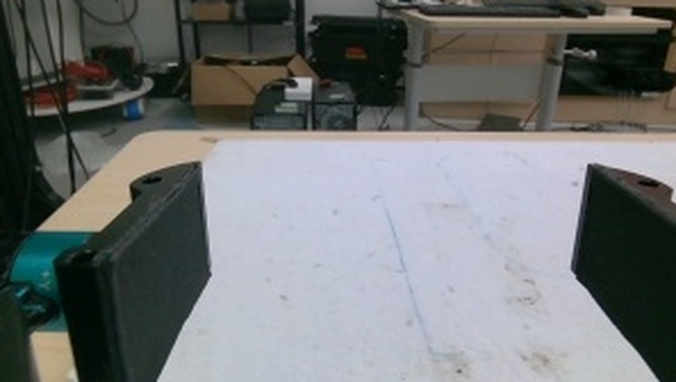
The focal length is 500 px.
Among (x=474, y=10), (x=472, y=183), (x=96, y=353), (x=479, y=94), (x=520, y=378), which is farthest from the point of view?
(x=479, y=94)

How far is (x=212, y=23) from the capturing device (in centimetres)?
292.8

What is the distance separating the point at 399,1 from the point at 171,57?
6.035 feet

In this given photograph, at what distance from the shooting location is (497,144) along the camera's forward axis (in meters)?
0.431

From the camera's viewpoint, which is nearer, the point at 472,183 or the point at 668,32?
the point at 472,183

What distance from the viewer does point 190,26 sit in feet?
10.031

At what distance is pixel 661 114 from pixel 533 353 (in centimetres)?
300.1

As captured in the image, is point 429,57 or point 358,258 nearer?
point 358,258

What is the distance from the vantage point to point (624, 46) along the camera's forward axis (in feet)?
8.282

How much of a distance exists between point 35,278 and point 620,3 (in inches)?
115.54

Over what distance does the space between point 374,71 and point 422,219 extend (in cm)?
262.7

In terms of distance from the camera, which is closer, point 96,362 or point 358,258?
point 96,362

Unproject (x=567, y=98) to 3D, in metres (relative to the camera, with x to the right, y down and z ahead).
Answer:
(1.245, -0.500, 2.634)

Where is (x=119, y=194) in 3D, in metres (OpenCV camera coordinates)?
(-0.162, 0.002, 0.368)

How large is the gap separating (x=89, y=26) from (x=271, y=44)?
1099 millimetres

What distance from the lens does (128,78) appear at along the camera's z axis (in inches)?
105.37

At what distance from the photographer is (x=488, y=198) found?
33.4 centimetres

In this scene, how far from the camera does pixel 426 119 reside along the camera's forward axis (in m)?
2.734

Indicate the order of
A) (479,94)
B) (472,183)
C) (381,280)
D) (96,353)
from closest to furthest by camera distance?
(96,353) → (381,280) → (472,183) → (479,94)

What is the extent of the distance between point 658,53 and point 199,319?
2.991 m

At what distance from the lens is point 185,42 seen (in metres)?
3.074

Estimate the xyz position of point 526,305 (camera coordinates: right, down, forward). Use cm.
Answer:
(8.8, 5.3, 23.1)

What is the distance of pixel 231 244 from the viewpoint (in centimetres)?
27.7
